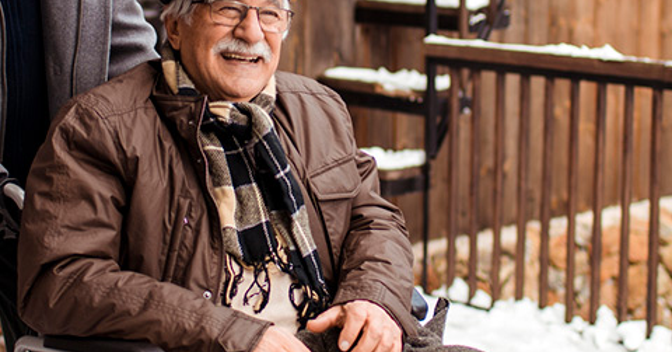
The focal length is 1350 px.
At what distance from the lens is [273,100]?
2.03 metres

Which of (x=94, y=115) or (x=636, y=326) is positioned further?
(x=636, y=326)

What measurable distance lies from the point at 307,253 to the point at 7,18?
0.58 metres

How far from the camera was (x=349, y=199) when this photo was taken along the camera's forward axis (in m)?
2.06

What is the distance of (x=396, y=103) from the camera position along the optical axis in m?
4.71

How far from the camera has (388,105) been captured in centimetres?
475

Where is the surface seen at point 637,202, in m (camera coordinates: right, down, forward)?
(1.45, 0.13, 6.52)

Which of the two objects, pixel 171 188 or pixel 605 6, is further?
pixel 605 6

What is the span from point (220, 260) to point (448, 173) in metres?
3.57

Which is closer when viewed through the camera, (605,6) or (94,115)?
(94,115)

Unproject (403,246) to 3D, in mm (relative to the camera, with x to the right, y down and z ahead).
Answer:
(104, 107, 2074)

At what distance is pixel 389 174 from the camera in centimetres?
467

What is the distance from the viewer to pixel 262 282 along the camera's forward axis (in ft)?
6.39

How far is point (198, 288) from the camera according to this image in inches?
74.8

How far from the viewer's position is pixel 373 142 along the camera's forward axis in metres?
5.16

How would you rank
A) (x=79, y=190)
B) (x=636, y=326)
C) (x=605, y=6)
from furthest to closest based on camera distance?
1. (x=605, y=6)
2. (x=636, y=326)
3. (x=79, y=190)

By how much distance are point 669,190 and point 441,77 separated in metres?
2.32

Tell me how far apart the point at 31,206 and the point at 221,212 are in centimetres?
26

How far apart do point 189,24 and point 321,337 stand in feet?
1.62

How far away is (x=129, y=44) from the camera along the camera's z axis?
7.31 feet

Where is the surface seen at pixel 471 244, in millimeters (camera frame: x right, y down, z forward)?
(419, 212, 4196)

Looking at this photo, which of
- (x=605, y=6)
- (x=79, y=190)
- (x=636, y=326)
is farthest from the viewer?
(x=605, y=6)

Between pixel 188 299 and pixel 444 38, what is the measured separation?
283 cm
